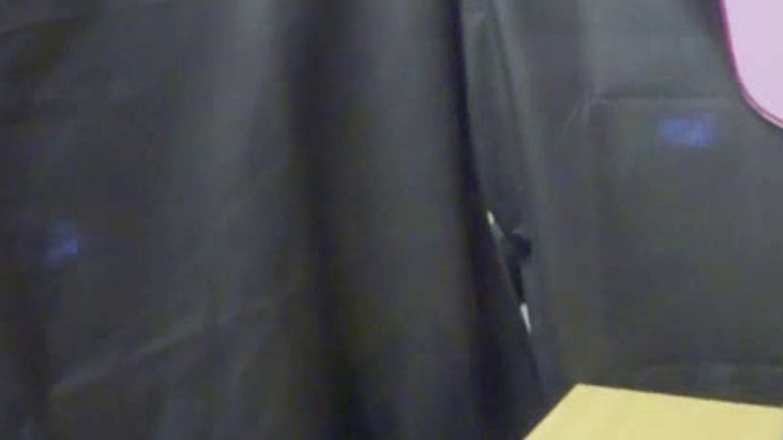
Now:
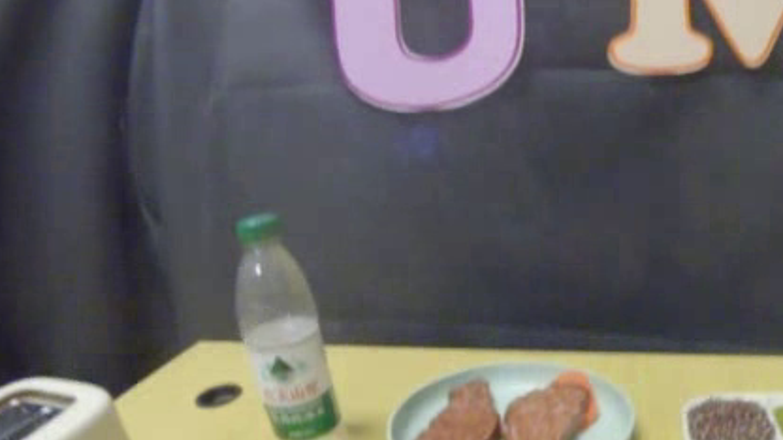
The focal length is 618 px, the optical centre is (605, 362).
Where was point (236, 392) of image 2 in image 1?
out of view
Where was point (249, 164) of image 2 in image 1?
[635, 187]
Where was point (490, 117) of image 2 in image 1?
out of view
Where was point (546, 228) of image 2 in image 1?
out of view
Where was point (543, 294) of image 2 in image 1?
out of view
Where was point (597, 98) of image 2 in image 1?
out of view
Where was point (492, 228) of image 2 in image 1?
out of view
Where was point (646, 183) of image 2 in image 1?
out of view
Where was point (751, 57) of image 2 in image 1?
out of view
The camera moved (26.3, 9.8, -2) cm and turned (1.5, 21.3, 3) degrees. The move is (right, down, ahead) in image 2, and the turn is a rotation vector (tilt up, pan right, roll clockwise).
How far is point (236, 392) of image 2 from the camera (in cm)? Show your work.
Same point in image 1: out of view, so can't triangulate
Depth by eye ≈ 64.4 cm
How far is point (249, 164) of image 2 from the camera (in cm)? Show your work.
Same point in image 1: (635, 187)
Lens distortion: too large to triangulate
Depth by eye ≈ 74.9 cm
